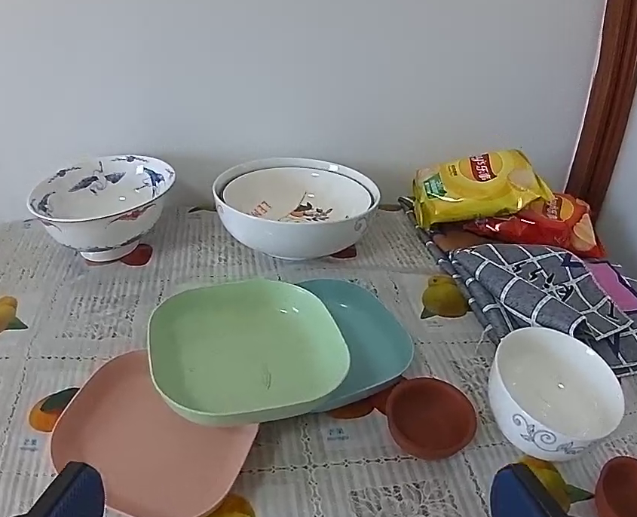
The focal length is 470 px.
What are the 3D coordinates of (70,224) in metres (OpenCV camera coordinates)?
(-0.252, -0.043, 0.430)

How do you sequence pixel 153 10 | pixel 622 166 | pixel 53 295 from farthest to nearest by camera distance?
pixel 622 166
pixel 153 10
pixel 53 295

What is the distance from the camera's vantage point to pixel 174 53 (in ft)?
1.78

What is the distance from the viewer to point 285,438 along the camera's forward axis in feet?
1.08

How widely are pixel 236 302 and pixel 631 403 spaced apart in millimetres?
405

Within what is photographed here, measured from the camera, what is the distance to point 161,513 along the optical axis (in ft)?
0.83

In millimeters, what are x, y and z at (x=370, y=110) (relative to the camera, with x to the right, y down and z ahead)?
(74, -213, 638)

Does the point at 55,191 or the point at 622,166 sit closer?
the point at 55,191

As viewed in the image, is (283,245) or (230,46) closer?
(283,245)

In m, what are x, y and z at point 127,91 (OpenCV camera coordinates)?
(-0.245, -0.229, 0.549)

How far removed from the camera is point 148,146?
0.59m

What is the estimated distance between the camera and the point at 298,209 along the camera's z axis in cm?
61.4

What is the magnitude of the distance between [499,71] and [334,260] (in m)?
0.40

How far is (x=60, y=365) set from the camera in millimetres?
363

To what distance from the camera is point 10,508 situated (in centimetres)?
24.2

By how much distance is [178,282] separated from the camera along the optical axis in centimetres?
47.9

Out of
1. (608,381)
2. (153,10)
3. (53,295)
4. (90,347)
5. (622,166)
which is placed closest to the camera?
(608,381)

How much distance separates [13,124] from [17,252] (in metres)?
0.18

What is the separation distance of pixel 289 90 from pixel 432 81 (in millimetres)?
207

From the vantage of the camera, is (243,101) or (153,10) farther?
(243,101)

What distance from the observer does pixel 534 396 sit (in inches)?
14.40

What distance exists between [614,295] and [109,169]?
65.6 cm

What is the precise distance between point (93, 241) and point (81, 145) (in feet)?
0.64
